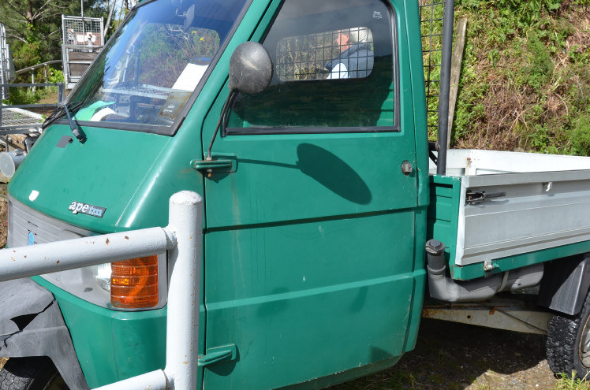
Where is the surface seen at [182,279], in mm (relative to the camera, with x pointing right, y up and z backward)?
(-311, -234, -1544)

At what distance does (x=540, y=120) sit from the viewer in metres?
8.59

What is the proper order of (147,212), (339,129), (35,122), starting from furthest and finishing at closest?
(35,122)
(339,129)
(147,212)

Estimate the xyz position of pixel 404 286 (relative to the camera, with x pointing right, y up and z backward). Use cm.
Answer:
(55, -46, -276)

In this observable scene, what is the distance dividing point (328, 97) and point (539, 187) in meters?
1.35

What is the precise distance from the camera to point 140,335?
208cm

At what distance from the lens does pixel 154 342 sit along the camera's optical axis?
6.91 feet

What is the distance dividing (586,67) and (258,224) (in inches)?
330

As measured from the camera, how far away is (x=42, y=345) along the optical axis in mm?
2229

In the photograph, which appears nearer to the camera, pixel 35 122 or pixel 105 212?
pixel 105 212

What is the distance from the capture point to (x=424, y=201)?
9.18ft

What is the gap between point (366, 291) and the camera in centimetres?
262

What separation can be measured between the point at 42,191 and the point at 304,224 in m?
1.17

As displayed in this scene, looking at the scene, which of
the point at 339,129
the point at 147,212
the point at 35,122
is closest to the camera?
the point at 147,212

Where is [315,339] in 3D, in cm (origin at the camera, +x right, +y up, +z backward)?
(10, -66, -250)

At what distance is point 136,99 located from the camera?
2.56 metres

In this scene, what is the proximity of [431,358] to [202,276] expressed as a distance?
244 centimetres

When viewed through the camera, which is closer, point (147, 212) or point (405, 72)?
point (147, 212)

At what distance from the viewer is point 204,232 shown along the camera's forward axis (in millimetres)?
2197

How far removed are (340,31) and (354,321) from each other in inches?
55.3

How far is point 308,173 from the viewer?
2.41 meters

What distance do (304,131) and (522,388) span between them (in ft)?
8.16

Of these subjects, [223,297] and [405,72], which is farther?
[405,72]
